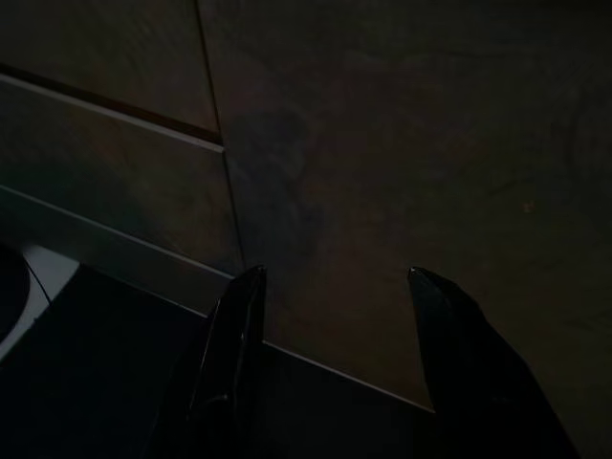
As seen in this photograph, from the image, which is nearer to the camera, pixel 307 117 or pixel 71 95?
pixel 307 117

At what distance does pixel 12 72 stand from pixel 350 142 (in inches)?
11.80

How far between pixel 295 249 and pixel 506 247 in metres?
0.181

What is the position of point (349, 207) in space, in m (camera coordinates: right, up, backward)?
(0.034, 0.013, -0.284)

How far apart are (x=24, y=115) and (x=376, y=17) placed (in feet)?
1.190

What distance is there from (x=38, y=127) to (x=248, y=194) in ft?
0.760

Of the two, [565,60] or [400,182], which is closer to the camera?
[565,60]

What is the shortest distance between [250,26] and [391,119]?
0.089 m

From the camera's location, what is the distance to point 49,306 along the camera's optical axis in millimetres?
735

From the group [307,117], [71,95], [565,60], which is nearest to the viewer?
[565,60]

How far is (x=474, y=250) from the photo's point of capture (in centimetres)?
26.4

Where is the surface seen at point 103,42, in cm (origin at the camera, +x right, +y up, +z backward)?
(-13.4, 12.2, -25.5)

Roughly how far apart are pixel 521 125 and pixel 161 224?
0.380 m

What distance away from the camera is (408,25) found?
0.546 ft

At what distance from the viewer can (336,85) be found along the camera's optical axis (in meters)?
0.206

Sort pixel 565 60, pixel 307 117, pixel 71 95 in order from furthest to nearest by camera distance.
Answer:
pixel 71 95, pixel 307 117, pixel 565 60

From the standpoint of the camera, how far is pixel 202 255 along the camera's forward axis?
0.470 meters

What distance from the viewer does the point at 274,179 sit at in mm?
293

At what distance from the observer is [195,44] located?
0.225m

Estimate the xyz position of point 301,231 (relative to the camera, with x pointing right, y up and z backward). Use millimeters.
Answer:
(-2, -6, -337)

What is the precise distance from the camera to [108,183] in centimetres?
41.3

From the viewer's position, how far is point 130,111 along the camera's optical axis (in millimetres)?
303
